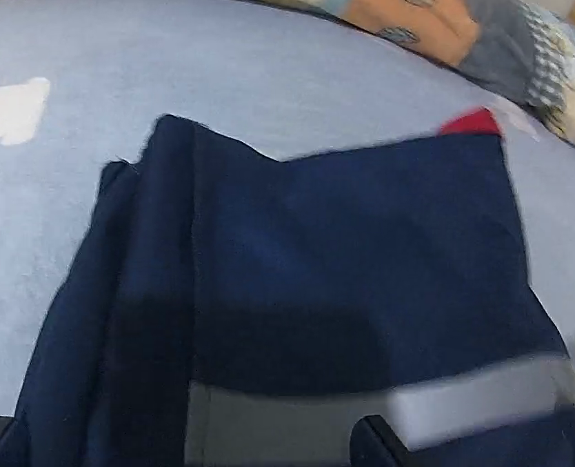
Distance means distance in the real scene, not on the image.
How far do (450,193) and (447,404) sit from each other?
0.324 ft

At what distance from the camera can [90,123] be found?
0.236 m

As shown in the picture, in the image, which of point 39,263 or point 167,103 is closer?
point 39,263

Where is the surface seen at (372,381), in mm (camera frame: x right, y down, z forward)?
(30, 48, 135)

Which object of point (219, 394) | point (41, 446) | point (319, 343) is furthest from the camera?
point (319, 343)

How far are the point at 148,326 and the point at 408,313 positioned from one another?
0.096 meters

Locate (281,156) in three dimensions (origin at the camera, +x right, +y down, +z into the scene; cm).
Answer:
(-0.3, -4.8, 26.3)

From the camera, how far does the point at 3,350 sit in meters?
0.133

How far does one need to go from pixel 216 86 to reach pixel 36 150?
144mm

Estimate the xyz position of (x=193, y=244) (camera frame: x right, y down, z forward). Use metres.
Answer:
(-0.032, 0.004, 0.140)

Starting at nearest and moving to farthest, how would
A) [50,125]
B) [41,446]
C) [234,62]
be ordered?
[41,446] < [50,125] < [234,62]

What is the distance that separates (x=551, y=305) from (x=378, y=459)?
9.92 inches

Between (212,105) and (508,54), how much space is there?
448mm

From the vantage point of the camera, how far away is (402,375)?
140 millimetres

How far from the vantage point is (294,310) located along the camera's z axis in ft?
0.462

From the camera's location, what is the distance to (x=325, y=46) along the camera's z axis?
16.67 inches

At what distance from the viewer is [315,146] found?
0.283 meters

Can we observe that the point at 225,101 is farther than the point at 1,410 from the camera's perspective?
Yes

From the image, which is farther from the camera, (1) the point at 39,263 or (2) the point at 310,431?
(1) the point at 39,263

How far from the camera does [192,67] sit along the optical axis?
31.4 cm

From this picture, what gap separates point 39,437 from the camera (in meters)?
0.088

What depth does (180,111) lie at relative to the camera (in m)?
0.268

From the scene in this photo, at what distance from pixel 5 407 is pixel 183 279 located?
8.4 cm
